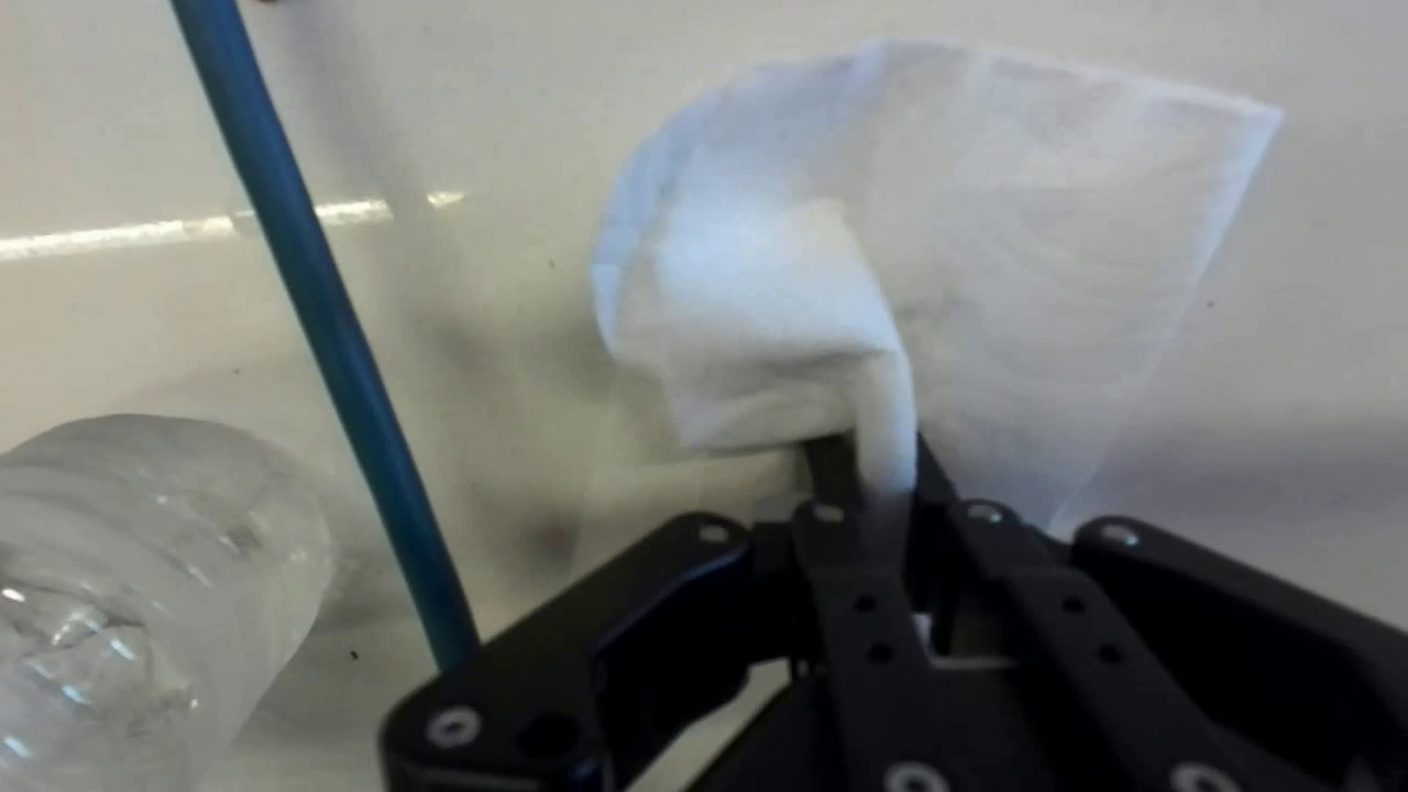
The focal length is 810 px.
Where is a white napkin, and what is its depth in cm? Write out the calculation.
Pixel: (1024, 220)
Edge pixels: (612, 193), (1179, 319)
Size in the image = sqrt((1179 - 612)^2 + (319 - 193)^2) = 581 px
Physical size: about 11.5 cm
Distance from the camera = focal length * physical size / size in the image = 810 * 11.5 / 581 = 16.0 cm
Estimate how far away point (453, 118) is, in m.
0.148
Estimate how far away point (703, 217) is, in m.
0.153
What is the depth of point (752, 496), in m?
0.177
